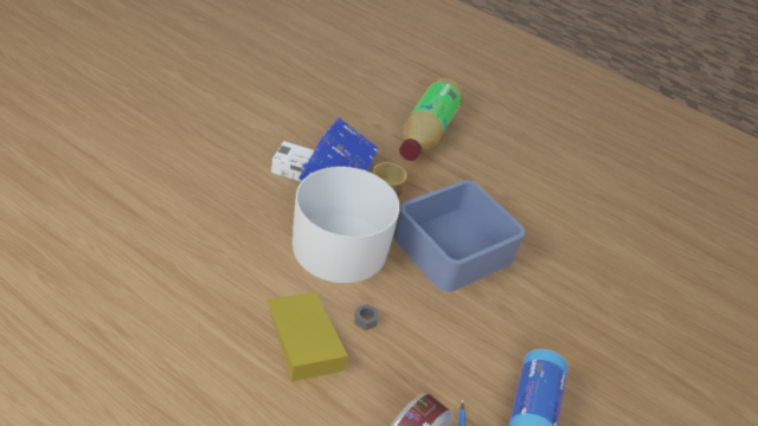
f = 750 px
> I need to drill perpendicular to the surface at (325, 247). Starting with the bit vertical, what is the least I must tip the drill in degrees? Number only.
89
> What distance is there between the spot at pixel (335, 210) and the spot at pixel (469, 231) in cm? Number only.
18
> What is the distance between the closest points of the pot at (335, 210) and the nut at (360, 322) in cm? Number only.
5
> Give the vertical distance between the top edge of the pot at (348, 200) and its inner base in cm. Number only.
8
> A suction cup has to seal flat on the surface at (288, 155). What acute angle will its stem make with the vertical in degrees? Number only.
0
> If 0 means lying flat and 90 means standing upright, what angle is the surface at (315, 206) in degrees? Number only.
88
